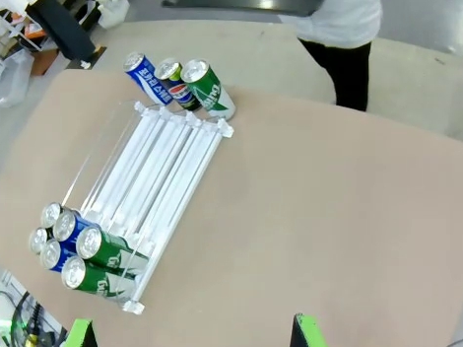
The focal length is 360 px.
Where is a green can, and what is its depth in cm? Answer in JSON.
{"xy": [198, 75], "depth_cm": 56.7}
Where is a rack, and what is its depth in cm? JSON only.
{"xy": [144, 188], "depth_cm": 69.8}
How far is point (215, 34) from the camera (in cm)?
206.8
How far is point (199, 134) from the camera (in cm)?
68.4
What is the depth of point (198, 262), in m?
0.600
